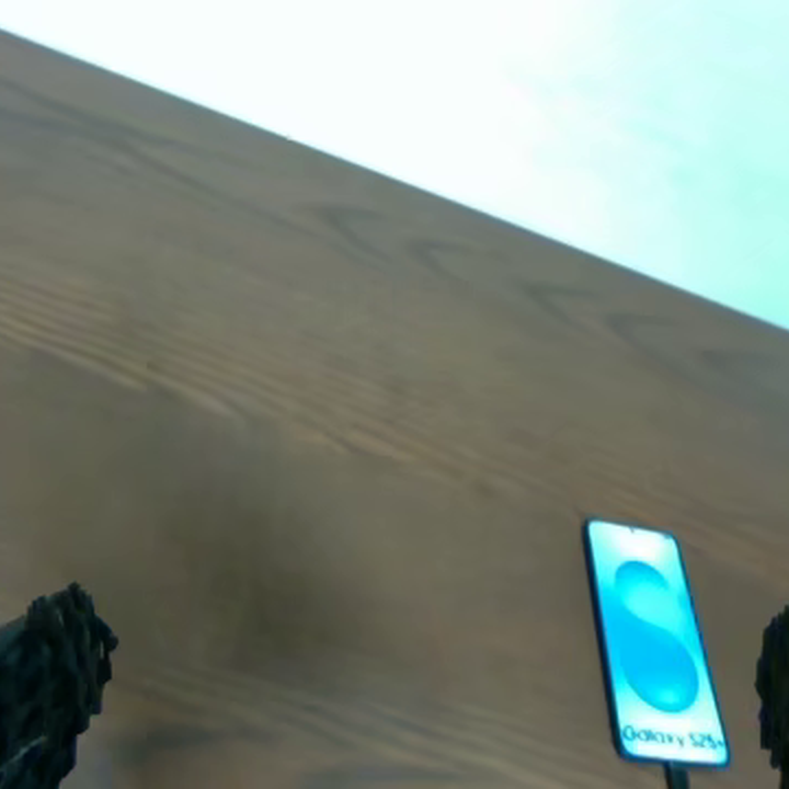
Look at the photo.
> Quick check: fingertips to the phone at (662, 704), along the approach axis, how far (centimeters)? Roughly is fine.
Looking down the gripper's axis, the fingertips are behind the phone at (662, 704) by 24 centimeters.
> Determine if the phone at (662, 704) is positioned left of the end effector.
nope
